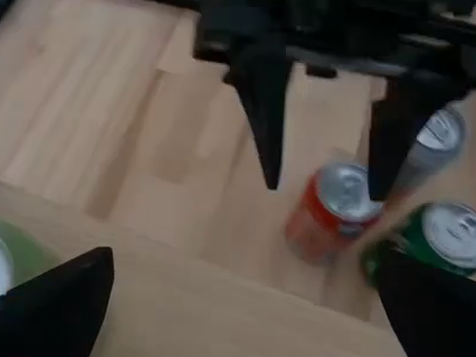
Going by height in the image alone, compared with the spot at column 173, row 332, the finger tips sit higher.
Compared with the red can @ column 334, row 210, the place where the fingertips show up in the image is lower.
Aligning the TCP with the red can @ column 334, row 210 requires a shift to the right.
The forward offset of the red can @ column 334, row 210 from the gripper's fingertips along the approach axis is 0.179 metres.
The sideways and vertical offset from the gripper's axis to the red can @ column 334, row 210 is 0.083 metres right and 0.052 metres down.
